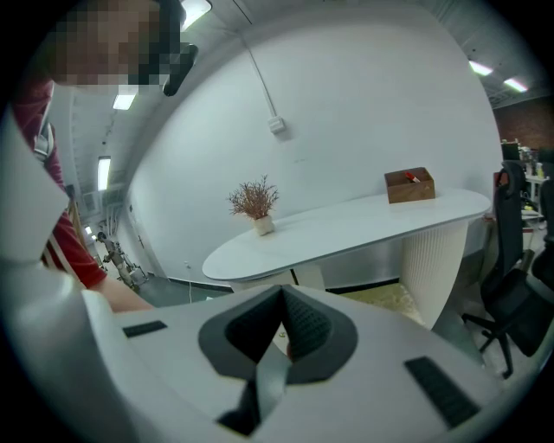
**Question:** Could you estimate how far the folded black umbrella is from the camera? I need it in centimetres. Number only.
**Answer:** not in the image

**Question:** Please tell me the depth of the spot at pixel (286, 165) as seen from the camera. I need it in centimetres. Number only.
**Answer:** 80.4

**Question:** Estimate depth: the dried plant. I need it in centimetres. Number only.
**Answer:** 56.7

